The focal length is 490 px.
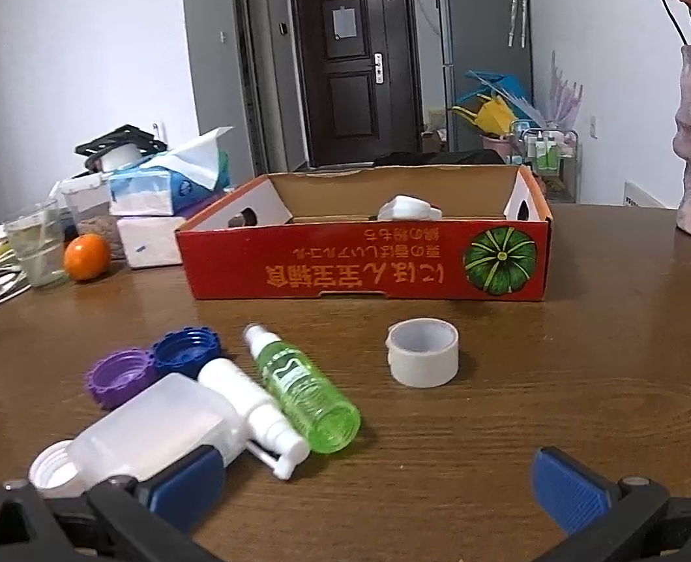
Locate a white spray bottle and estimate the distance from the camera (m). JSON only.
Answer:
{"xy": [255, 410], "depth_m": 0.257}

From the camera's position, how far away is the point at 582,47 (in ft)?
5.534

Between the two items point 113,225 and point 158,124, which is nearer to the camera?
point 113,225

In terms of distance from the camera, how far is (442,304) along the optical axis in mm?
393

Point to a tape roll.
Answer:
(422,352)

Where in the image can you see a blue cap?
(186, 352)

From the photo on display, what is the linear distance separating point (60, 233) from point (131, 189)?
14.4 centimetres

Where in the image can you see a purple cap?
(119,376)

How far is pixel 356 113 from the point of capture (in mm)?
4696

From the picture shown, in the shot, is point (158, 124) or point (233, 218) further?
point (158, 124)

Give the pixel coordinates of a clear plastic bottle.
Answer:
[150, 433]

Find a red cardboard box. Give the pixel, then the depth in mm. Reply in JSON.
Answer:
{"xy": [372, 270], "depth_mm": 402}

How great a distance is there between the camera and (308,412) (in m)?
0.247

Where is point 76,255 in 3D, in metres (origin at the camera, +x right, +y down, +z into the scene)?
(-0.341, -0.040, 0.549)

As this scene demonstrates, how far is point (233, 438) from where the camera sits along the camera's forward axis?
0.808 ft

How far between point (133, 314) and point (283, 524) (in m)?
0.315

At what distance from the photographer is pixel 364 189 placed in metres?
0.606

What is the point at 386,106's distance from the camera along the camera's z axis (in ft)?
15.144

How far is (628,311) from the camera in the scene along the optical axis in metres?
0.351

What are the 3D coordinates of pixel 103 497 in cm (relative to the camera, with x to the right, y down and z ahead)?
(-4.7, 3.9, 7.7)

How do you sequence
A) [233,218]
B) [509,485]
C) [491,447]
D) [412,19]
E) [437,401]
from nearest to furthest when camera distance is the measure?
1. [509,485]
2. [491,447]
3. [437,401]
4. [233,218]
5. [412,19]

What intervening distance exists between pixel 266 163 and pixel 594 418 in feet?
12.966

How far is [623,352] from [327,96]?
4779 mm
